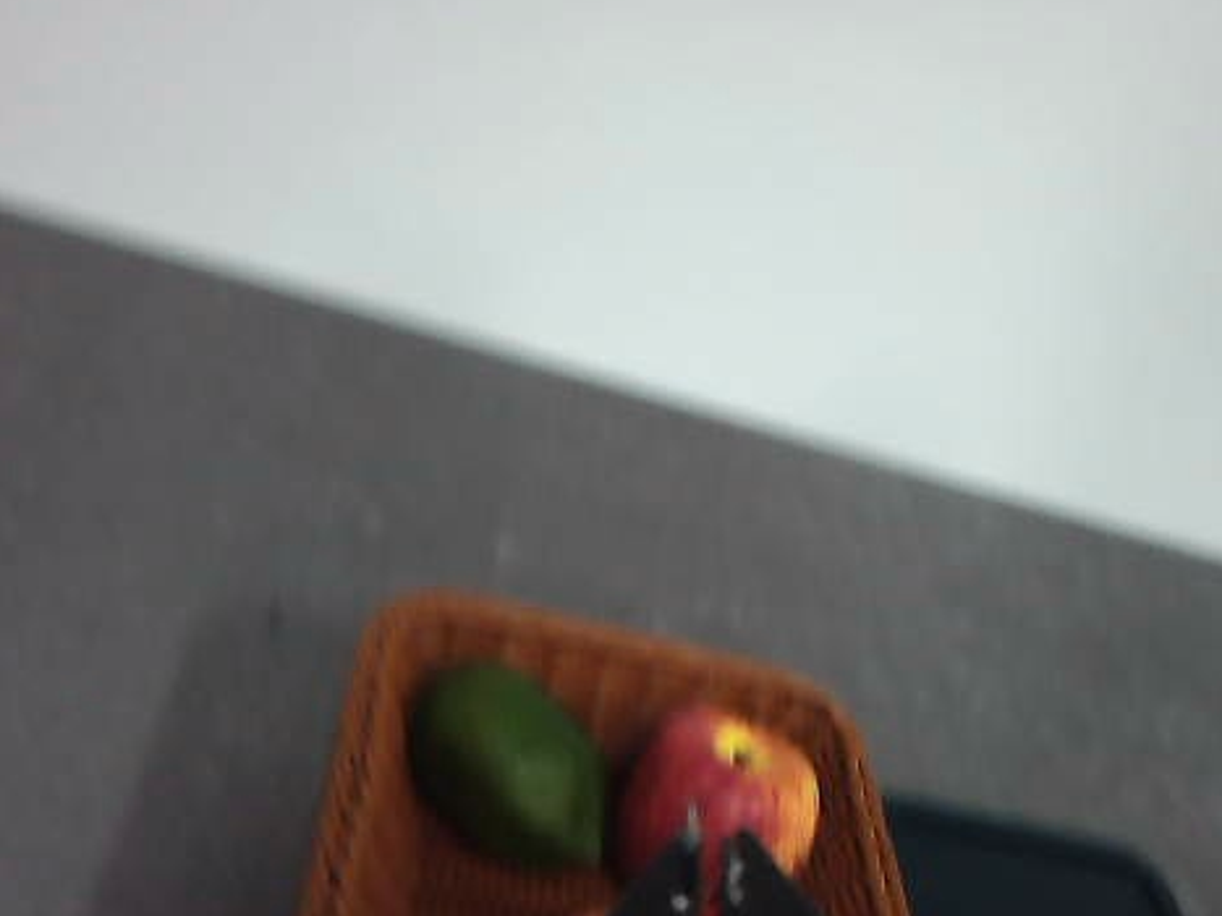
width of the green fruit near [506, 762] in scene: 0.05 meters
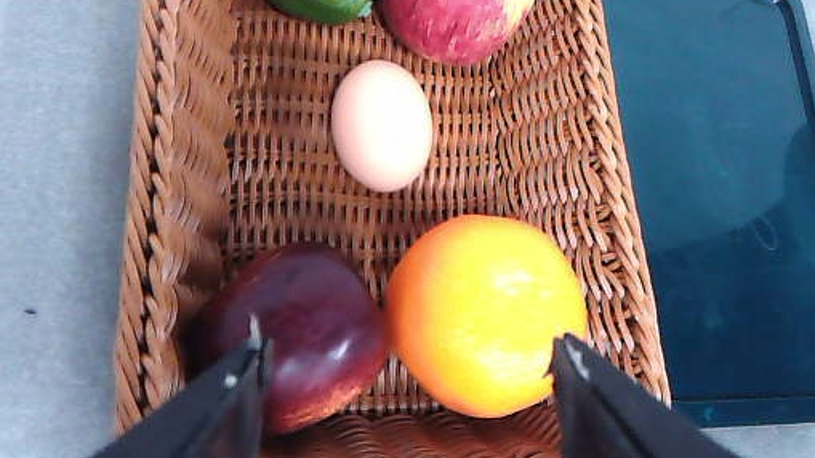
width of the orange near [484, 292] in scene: 0.07 meters
